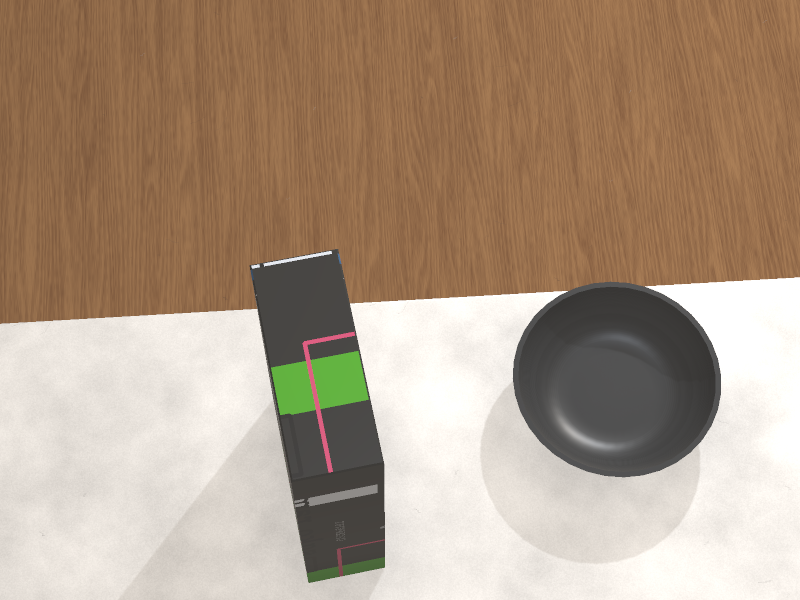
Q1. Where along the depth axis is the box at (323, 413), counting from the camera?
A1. About 763 mm

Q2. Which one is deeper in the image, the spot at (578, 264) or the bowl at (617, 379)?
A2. The spot at (578, 264)

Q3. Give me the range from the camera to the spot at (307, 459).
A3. About 755 mm

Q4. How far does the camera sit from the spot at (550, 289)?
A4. About 1886 mm

